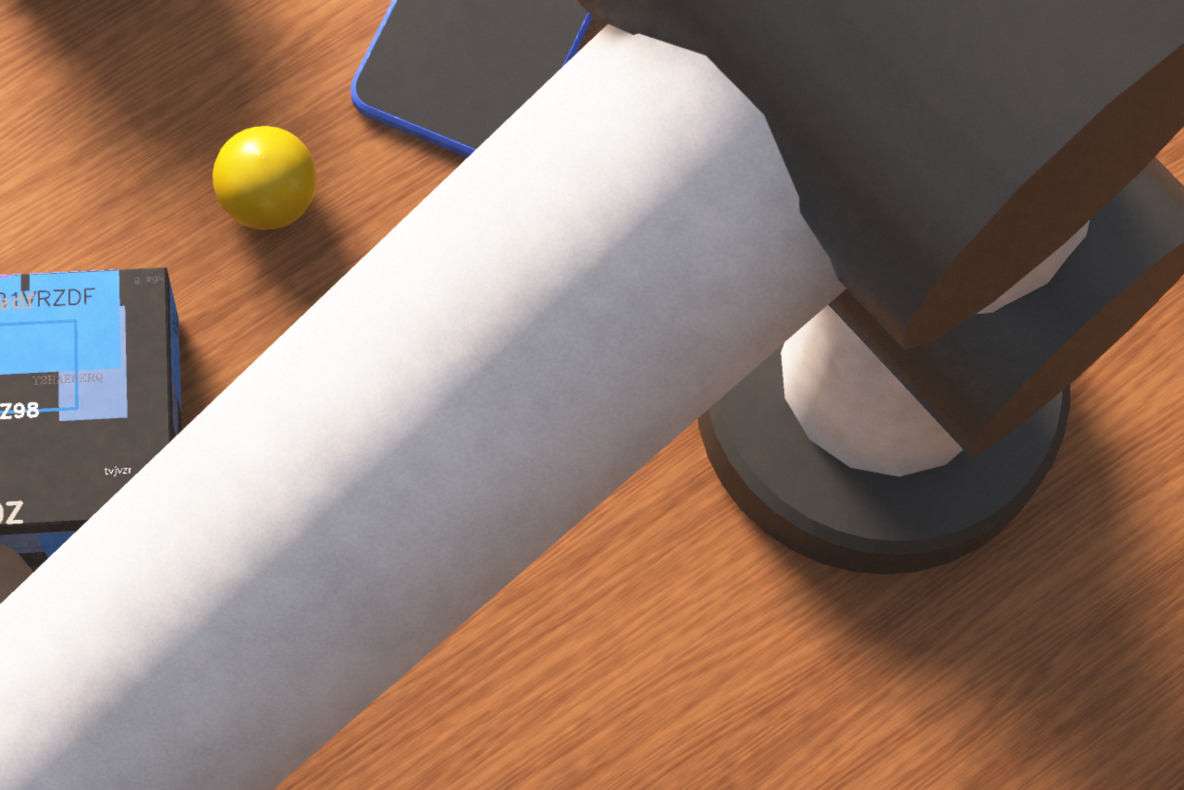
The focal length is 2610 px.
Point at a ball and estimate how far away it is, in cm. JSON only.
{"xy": [265, 178], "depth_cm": 98.5}
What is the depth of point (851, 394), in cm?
90.8
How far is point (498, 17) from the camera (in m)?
1.05
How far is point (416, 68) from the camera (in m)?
1.04
